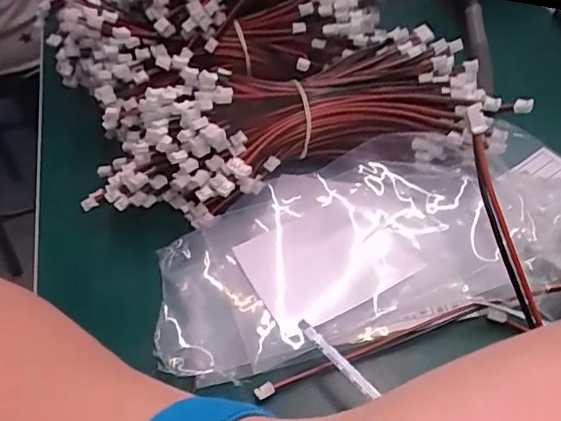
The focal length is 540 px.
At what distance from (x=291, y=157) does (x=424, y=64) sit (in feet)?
0.254

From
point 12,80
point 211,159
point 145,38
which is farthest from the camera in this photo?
point 12,80

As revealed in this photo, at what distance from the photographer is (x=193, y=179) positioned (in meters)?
0.244

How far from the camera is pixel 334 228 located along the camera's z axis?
0.243 m

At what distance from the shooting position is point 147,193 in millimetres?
264

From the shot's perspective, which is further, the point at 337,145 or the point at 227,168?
the point at 337,145

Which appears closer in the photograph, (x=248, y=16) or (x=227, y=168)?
(x=227, y=168)

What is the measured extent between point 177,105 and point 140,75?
0.043 m

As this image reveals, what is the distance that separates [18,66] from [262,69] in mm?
685

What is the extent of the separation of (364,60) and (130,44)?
119mm

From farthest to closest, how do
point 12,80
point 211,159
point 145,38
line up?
point 12,80
point 145,38
point 211,159

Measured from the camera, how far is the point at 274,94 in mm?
258

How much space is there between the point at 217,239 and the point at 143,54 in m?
0.103

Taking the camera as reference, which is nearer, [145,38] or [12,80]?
[145,38]

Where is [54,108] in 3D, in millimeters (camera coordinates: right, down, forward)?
(-176, -79, 424)

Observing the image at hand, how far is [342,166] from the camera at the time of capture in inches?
10.22

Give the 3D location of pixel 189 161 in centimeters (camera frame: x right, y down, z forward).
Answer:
(-4.0, -2.2, 24.1)

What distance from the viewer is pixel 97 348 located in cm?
17.8

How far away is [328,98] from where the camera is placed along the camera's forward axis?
261mm

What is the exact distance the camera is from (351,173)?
259 millimetres

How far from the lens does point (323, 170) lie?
25.9cm

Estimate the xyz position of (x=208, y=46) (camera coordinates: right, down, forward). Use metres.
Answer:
(-0.037, -0.084, 0.280)
